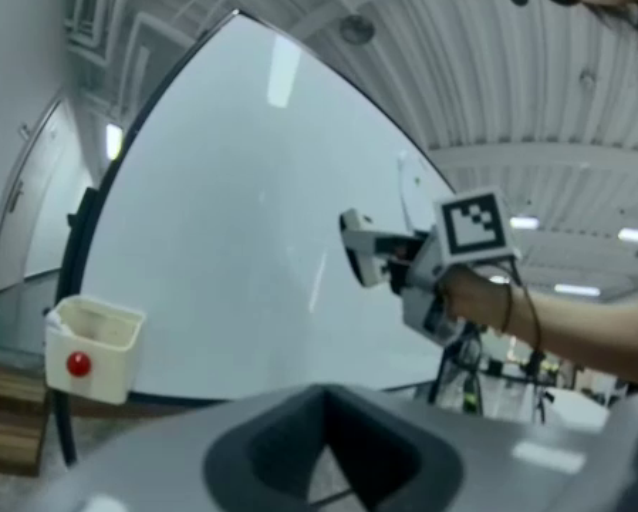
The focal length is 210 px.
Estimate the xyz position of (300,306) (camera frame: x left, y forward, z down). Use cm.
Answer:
(4.0, 45.1, 10.9)

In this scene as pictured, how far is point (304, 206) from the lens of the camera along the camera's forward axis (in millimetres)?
471

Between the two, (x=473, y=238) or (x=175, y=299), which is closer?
(x=473, y=238)

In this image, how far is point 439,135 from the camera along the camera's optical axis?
192.8 cm

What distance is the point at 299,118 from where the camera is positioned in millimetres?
476

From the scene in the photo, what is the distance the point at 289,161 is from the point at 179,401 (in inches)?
20.97

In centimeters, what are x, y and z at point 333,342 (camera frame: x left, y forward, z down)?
(-3.4, 49.5, 21.0)

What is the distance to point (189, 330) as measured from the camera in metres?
0.328

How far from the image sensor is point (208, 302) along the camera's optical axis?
1.148 ft

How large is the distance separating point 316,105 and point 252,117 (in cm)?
18.8

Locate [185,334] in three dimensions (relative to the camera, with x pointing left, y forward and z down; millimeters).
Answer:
(234, 323, 133)

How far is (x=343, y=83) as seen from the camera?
569 mm

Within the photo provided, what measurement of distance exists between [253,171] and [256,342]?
339mm

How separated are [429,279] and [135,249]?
42.1 cm

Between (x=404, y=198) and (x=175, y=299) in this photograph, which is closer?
(x=175, y=299)

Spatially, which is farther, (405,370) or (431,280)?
(405,370)

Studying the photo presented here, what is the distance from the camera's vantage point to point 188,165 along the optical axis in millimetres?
343

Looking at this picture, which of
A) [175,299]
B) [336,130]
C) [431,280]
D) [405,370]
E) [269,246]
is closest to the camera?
[431,280]

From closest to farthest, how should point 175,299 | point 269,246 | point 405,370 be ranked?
point 175,299, point 269,246, point 405,370

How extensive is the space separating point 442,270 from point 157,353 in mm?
437

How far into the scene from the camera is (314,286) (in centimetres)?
47.4

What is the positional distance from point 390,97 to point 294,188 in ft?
6.376

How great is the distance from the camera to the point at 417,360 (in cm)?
71.6
